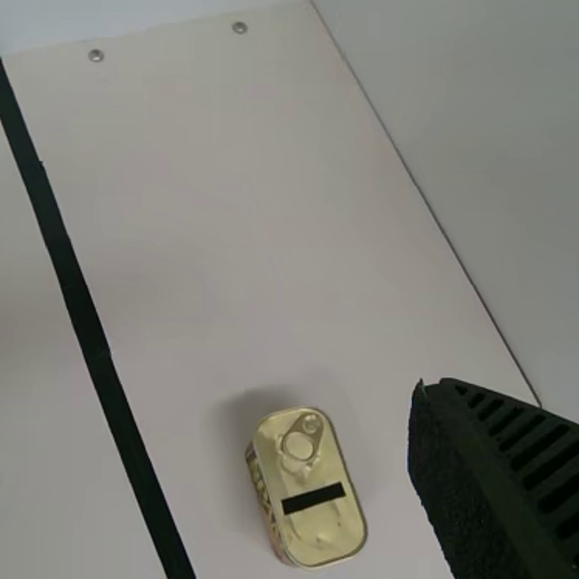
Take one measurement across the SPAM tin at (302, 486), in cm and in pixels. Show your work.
True size ~ 10.0 cm
Endpoints: (278, 412), (328, 564)
Apparent size = sqrt((328 - 278)**2 + (564 - 412)**2) = 160 px
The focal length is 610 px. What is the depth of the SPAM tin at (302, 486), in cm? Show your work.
Distance = focal length * true size / apparent size = 610 * 10.0 / 160 = 38.1 cm
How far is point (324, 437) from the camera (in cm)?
40.4
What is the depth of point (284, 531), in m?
0.38
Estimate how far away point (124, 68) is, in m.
0.54
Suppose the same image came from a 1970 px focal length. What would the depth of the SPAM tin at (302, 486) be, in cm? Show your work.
Distance = focal length * true size / apparent size = 1970 * 10.0 / 160 = 123.1 cm
